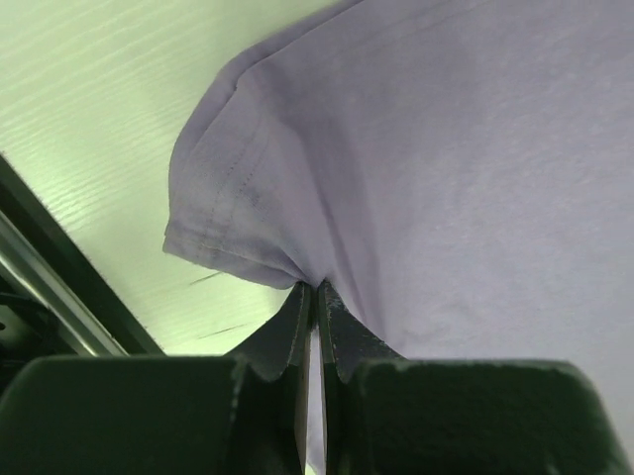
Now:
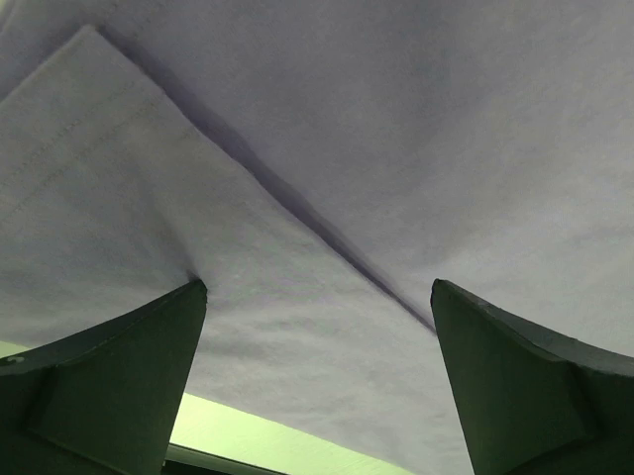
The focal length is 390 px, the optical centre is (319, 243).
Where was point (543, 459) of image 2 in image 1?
on the gripper
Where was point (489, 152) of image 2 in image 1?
[513, 245]
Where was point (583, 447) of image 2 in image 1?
on the gripper
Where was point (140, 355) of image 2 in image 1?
on the gripper
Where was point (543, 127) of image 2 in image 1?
[542, 241]
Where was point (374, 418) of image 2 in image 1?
hidden
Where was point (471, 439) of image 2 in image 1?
on the gripper
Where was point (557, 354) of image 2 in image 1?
on the gripper
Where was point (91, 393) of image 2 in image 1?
on the gripper
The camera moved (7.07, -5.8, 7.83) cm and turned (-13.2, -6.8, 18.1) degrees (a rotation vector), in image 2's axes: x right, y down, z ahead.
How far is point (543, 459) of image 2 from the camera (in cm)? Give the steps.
Match in image 1: it moves with the camera, so can't triangulate
Depth by eye ~ 7.5 cm
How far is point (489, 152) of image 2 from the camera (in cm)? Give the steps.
Match in image 1: (513, 245)
Lens distortion: small
With the camera's turn undone = (513, 245) rotated by (13.2, 6.8, -18.1) degrees = (560, 75)
Shift in y = 75 - 152 = -77 px
Pixels from centre = 75 - 243 = -168 px
Depth = (focal length * move down - pixels from centre * move ahead) / shift = (390 * (-5.8) - (-168) * 7.83) / (-77) = (-2262 - (-1315.44)) / (-77) = -946.56 / (-77) = 12.3 cm
